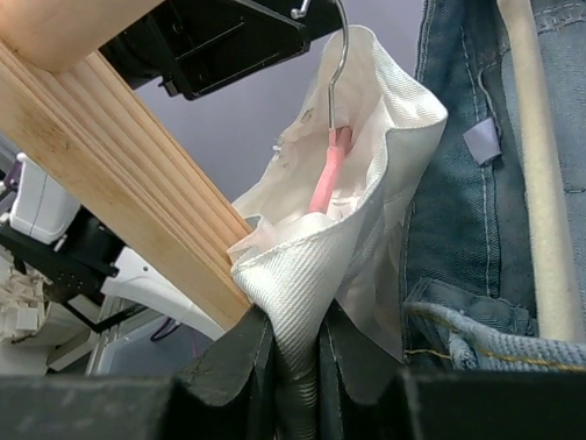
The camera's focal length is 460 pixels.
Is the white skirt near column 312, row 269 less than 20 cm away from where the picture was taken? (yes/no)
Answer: Yes.
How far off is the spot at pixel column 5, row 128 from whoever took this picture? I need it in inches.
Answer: The spot at pixel column 5, row 128 sits about 5.0 in away.
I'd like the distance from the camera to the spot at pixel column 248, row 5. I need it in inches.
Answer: The spot at pixel column 248, row 5 sits about 9.3 in away.
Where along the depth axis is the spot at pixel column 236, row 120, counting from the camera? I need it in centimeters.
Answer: It's 74.7 cm away.
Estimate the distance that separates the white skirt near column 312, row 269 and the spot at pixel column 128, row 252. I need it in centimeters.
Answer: Approximately 53.2 cm.
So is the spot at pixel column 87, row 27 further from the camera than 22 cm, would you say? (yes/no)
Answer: No.
